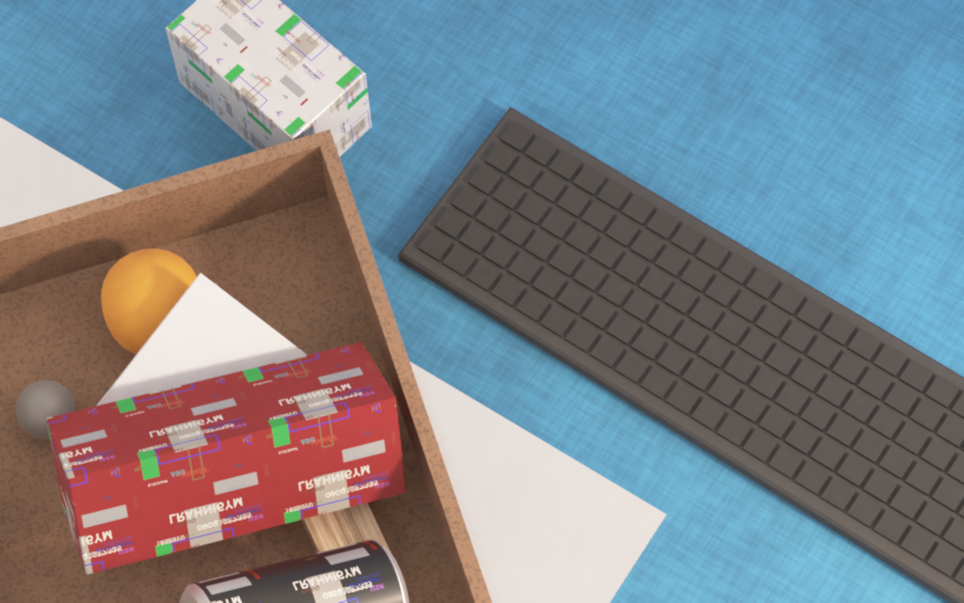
<question>Report the depth value at the keyboard near (x=709, y=343). Use meters.</question>
<answer>1.6 meters</answer>
<question>Report the depth value at the box near (x=227, y=456). Use meters.</question>
<answer>1.5 meters</answer>
<question>Report the depth value at pixel (x=945, y=398). Use meters.</question>
<answer>1.6 meters</answer>
<question>Report the depth value at the ball near (x=42, y=406). Use meters.</question>
<answer>1.6 meters</answer>
<question>Report the depth value at pixel (x=294, y=550). Use meters.</question>
<answer>1.6 meters</answer>
<question>Report the depth value at pixel (x=314, y=288). Use meters.</question>
<answer>1.7 meters</answer>
